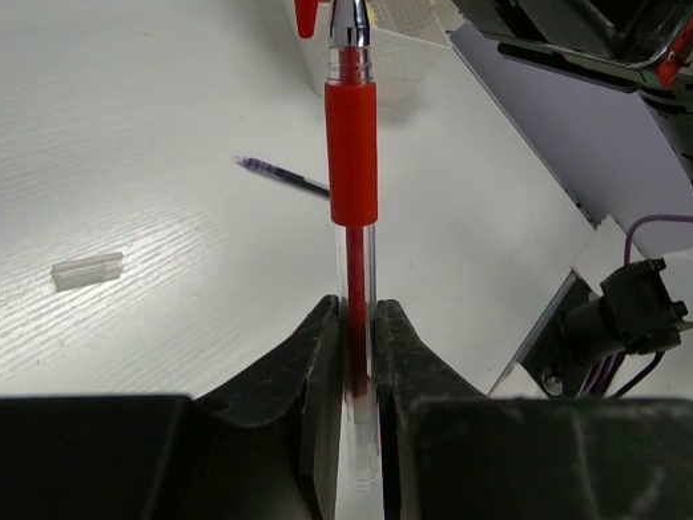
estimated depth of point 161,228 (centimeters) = 39.3
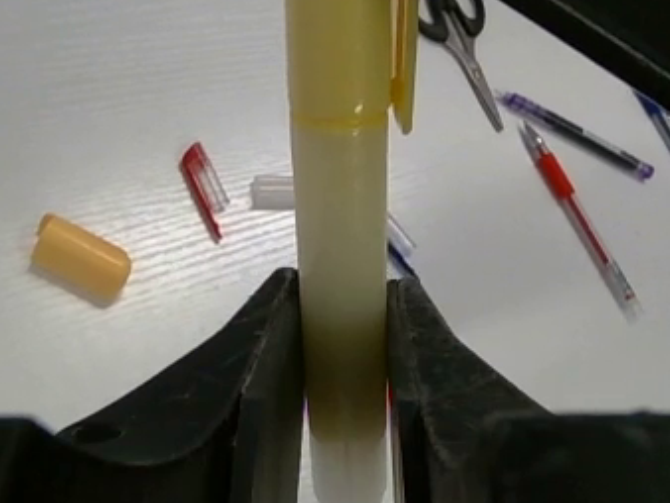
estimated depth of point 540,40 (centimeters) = 50.4
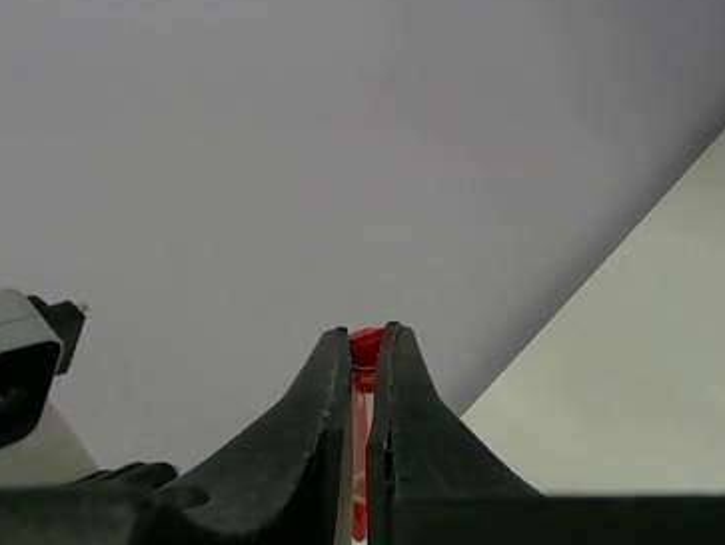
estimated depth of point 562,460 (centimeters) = 55.4
